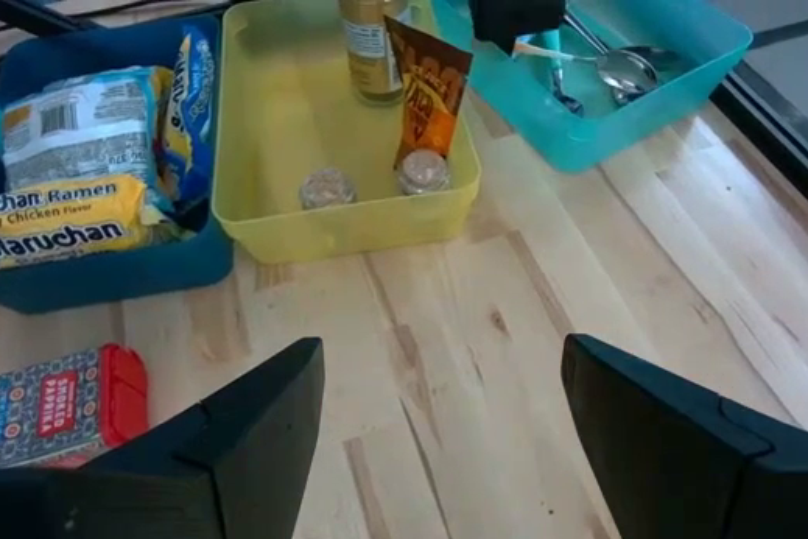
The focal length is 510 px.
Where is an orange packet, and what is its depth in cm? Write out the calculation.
Position in the image: (428, 81)
Edge pixels: (427, 33), (436, 153)
Span in pixels = √((436 − 427)² + (153 − 33)²) = 120 px
Physical span ≈ 8.1 cm
Depth = focal length × physical span / span in pixels = 510 × 8.1 / 120 = 34.4 cm
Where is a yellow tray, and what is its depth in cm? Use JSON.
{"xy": [270, 140], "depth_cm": 46.2}
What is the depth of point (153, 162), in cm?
38.0
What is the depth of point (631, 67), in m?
0.474
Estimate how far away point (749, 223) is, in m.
0.395
